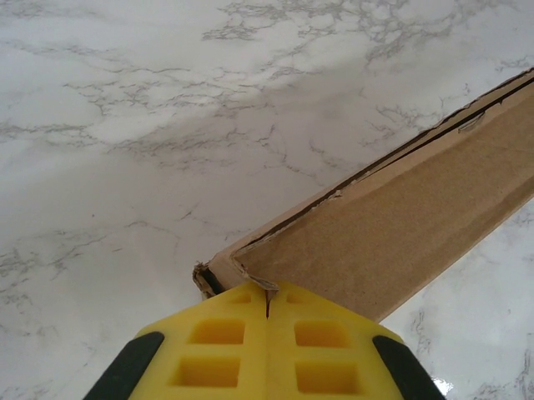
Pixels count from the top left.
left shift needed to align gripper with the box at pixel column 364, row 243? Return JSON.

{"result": false}

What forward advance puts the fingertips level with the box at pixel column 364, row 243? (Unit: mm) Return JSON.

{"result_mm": 26}

